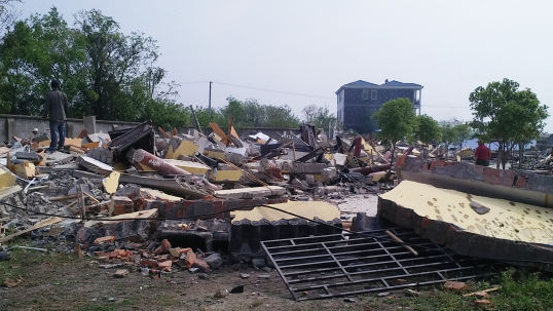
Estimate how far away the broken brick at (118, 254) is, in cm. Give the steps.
Opposite edges: (108, 253), (132, 253)
Actual span ~ 31.2 cm
Span in pixels = 132 - 108 = 24 px
Focal length ~ 500 px
Distance = focal length * actual span / span in pixels = 500 * 31.2 / 24 = 650.0 cm
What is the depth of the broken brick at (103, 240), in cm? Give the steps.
Opposite edges: (93, 241), (115, 238)
Actual span ~ 32.6 cm
Span in pixels = sqrt((115 - 93)**2 + (241 - 238)**2) = 22 px
Distance = focal length * actual span / span in pixels = 500 * 32.6 / 22 = 740.9 cm
